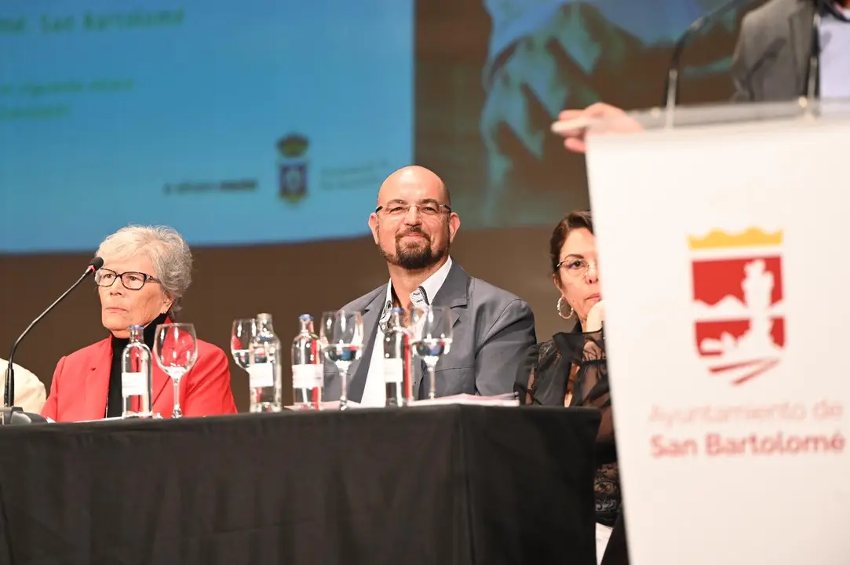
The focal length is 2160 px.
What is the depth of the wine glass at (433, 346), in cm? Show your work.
Opposite edges: (428, 305), (434, 399)
Real size ≈ 18.6 cm
Apparent size = √((434 - 428)² + (399 - 305)²) = 94 px
Depth = focal length × real size / apparent size = 2160 × 18.6 / 94 = 427.4 cm
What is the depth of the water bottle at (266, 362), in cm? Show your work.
Opposite edges: (263, 313), (265, 411)
Real size ≈ 20.3 cm
Apparent size = √((265 - 263)² + (411 - 313)²) = 98 px
Depth = focal length × real size / apparent size = 2160 × 20.3 / 98 = 447.4 cm
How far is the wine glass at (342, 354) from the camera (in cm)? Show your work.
Opposite edges: (341, 309), (341, 409)
Real size ≈ 20.0 cm
Apparent size = 409 - 309 = 100 px
Depth = focal length × real size / apparent size = 2160 × 20.0 / 100 = 432.0 cm
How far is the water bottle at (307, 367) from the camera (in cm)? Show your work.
Opposite edges: (307, 313), (307, 409)
Real size ≈ 19.7 cm
Apparent size = 409 - 313 = 96 px
Depth = focal length × real size / apparent size = 2160 × 19.7 / 96 = 443.2 cm
